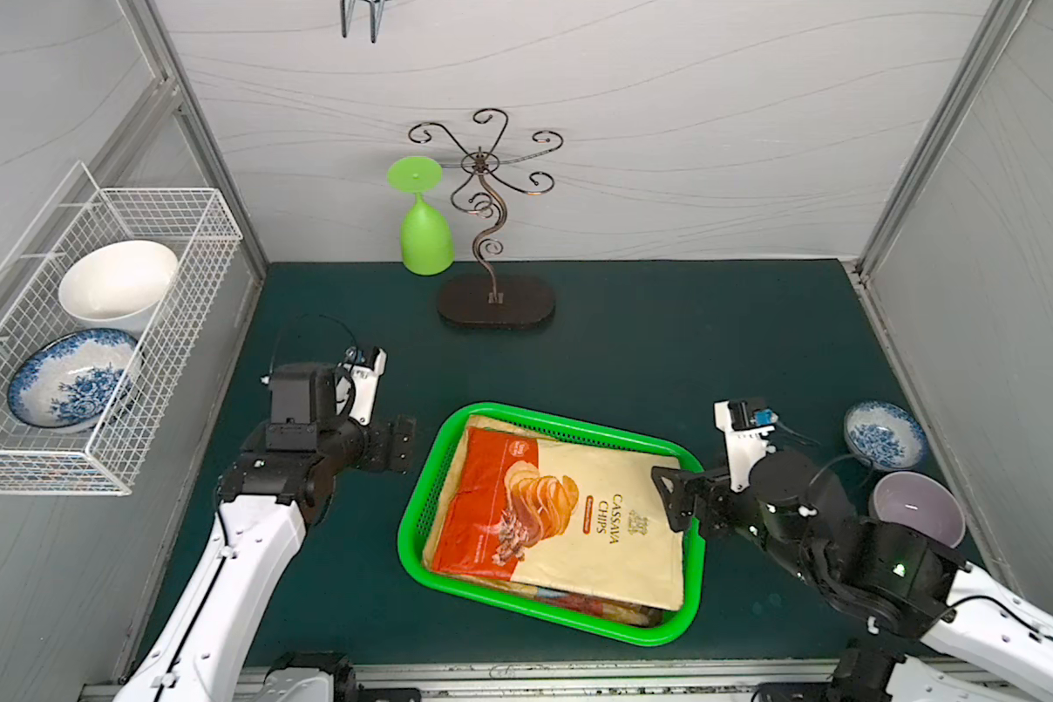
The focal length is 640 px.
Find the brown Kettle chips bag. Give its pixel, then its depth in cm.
(611, 610), 78.8 cm
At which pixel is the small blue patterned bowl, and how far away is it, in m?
(886, 436), 0.993 m
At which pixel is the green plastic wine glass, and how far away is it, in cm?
(428, 255), 98.8 cm
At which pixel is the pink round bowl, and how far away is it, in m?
(920, 503), 0.906 m
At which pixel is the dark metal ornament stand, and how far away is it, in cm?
(468, 302), 117.1 cm
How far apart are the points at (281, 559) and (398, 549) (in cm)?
28.1
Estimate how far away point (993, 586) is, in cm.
50.5
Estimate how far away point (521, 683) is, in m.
0.780
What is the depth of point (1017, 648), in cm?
47.5
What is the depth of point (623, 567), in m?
0.760
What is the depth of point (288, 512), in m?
0.536
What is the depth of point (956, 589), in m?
0.506
